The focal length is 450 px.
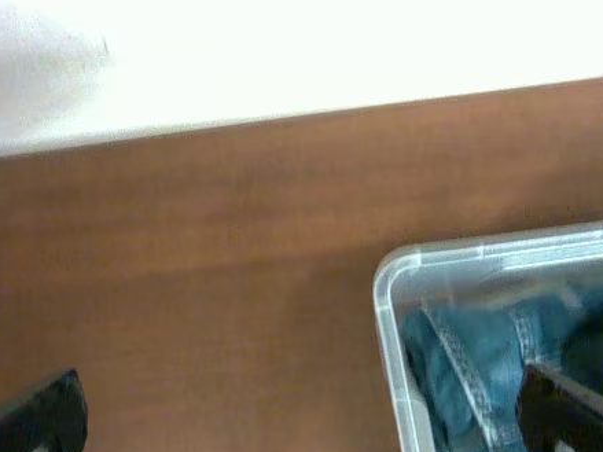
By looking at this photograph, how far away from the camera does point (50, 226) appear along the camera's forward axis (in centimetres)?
44.9

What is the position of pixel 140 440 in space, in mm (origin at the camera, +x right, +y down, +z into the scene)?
(-143, 191, 392)

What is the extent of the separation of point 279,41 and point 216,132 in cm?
13.8

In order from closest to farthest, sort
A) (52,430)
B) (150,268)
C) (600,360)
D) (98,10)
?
(52,430), (600,360), (98,10), (150,268)

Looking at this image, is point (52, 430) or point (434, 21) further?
point (434, 21)

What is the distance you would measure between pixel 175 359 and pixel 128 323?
0.187ft

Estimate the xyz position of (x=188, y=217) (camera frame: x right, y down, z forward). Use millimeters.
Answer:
(-113, -8, 449)

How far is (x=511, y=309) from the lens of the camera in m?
0.324

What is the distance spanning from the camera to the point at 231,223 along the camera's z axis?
447mm

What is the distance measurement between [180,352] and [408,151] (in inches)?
11.86

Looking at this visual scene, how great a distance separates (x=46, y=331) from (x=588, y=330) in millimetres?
460

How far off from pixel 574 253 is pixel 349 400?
0.726 feet

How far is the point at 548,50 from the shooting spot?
1.408 ft

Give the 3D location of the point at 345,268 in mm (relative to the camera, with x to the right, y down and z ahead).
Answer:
(43, 41, 432)

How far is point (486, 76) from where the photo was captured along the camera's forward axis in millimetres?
458

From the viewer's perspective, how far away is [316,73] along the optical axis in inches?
16.46

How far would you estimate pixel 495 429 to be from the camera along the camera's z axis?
28.7 centimetres

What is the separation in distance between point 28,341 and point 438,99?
47.9 cm

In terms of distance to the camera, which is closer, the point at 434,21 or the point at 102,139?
the point at 434,21

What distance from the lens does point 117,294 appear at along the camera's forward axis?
1.407 ft

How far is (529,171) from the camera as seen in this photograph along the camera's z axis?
457 mm

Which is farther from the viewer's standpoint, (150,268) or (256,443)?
(150,268)

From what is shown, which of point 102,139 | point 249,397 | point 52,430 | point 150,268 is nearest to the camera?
point 52,430
